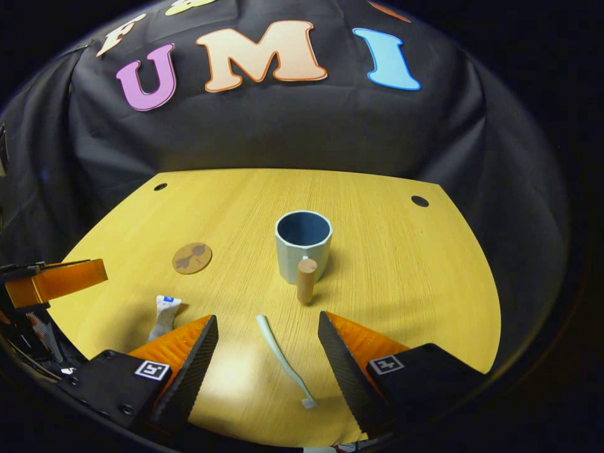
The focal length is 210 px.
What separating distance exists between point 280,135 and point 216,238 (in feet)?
1.464

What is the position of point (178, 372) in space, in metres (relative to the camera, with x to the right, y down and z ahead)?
(-0.052, 0.077, 0.055)

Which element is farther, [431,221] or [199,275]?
[431,221]

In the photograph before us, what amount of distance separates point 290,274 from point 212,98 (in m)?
0.677

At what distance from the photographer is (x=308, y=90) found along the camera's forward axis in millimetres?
490

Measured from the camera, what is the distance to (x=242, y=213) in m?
0.445

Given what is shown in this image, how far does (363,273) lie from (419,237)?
0.179 m

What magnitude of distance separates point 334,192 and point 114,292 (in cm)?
57.9

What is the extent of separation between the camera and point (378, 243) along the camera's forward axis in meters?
0.368

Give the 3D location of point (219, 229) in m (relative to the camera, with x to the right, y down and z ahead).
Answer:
(-0.170, 0.008, 0.393)

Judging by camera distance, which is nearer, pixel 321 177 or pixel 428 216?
pixel 428 216

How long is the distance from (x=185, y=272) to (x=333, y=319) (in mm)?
275

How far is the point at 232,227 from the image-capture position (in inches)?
15.79

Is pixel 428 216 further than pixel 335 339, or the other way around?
pixel 428 216

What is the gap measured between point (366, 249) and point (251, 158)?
0.533 m

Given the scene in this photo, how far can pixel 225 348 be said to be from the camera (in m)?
0.199

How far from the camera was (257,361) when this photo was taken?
0.619 feet

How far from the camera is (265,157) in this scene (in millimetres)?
660

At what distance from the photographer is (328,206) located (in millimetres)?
469

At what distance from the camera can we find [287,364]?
18.5cm

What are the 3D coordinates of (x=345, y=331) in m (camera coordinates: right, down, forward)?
(0.031, 0.076, 0.113)

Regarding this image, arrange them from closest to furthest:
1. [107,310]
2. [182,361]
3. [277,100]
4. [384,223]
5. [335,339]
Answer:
[182,361]
[335,339]
[107,310]
[384,223]
[277,100]

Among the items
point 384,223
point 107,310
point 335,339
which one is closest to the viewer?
point 335,339
